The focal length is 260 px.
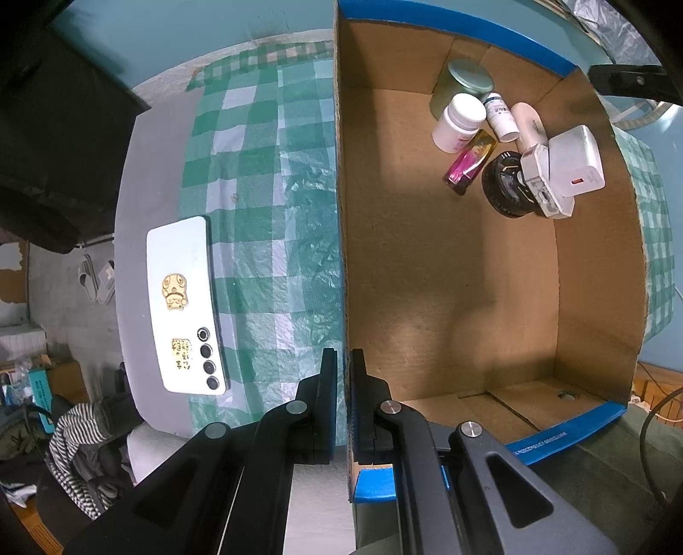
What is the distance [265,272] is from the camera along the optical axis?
20.3 cm

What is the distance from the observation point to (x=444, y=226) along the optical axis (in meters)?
0.20

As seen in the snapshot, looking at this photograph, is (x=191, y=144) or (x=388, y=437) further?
(x=191, y=144)

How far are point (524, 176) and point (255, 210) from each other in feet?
0.74

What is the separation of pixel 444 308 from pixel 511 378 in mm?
105

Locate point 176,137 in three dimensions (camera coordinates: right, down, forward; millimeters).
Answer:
(-176, -161, 206)

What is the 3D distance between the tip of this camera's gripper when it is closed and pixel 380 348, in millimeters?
78

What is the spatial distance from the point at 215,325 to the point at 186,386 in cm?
7.1

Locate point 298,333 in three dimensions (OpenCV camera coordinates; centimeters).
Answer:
(-3.3, 3.7, 20.2)

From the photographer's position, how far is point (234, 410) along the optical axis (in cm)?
20.3

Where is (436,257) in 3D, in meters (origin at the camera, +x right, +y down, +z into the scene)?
(0.078, -0.024, 0.199)

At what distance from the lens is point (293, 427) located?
0.230 feet

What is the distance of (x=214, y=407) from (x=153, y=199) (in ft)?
0.70

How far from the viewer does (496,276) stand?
198 millimetres

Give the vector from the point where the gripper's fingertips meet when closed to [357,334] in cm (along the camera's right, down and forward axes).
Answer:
(1.4, 0.2, 7.0)

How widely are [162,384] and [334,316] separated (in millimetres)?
189

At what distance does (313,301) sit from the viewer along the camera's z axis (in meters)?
0.20

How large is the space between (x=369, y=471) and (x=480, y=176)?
0.24 meters

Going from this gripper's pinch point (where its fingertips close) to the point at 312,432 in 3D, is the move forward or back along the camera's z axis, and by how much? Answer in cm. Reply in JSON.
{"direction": "back", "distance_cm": 6.0}

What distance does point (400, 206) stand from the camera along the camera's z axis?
0.656 ft

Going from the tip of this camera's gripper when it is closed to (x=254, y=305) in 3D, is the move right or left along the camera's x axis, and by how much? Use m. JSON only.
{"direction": "left", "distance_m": 0.069}

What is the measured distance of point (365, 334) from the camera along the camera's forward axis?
0.20m

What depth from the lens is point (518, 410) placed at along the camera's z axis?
0.490 feet

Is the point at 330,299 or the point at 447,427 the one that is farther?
the point at 330,299

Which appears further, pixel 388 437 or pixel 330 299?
pixel 330 299
